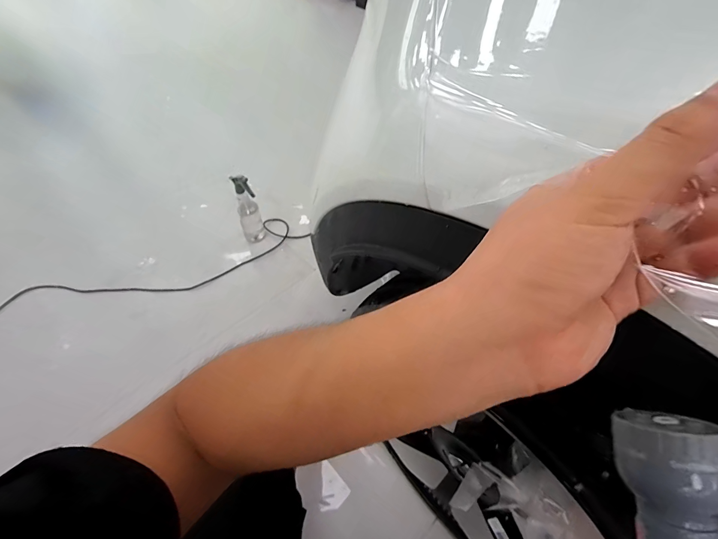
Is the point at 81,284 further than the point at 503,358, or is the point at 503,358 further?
the point at 81,284

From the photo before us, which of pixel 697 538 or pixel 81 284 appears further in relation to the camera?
pixel 81 284

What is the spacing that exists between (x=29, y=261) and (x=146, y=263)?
347 millimetres

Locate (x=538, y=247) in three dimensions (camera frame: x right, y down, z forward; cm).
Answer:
(7.0, -0.9, 13.3)

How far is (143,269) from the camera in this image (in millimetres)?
1314

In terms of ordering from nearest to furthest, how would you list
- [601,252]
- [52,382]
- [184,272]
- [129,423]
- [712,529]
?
[601,252], [712,529], [129,423], [52,382], [184,272]

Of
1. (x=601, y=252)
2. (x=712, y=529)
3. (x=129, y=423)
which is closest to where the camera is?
(x=601, y=252)

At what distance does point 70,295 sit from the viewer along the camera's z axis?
1.138 m

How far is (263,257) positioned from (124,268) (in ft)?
1.650

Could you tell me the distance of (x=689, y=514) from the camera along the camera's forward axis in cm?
17.3

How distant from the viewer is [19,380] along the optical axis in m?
1.062

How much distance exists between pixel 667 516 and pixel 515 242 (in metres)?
0.172

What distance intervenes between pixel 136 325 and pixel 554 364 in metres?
1.368

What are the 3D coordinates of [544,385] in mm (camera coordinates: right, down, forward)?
(78, 49, 145)

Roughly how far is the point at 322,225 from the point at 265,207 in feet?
4.008

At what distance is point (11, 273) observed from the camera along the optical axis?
3.209ft

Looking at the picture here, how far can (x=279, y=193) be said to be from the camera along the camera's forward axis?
1714 mm

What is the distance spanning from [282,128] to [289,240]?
632 millimetres

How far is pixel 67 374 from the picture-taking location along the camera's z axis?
112.2 centimetres

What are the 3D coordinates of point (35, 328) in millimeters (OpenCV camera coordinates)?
(-1017, 184, 1074)

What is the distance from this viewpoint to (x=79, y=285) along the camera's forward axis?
1.201 m

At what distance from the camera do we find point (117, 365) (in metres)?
1.198
